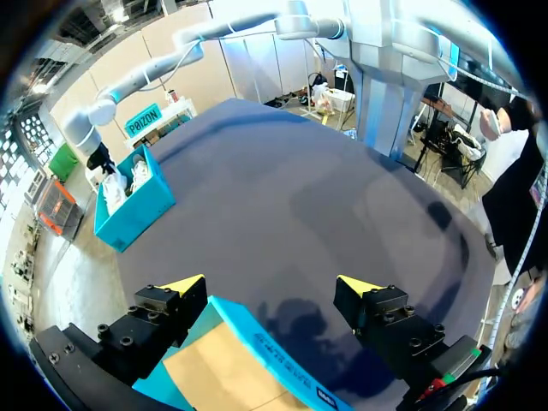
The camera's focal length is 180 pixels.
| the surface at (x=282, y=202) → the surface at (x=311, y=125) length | 0.413 m |
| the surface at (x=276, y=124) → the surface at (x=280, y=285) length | 0.653 m |
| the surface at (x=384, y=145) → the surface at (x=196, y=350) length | 1.150 m |
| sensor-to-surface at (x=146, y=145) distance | 1.469 m |
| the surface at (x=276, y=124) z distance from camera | 0.736 m |
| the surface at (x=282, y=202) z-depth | 0.489 m |
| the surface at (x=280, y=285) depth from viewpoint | 0.366 m |
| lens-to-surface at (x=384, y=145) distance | 0.800 m |
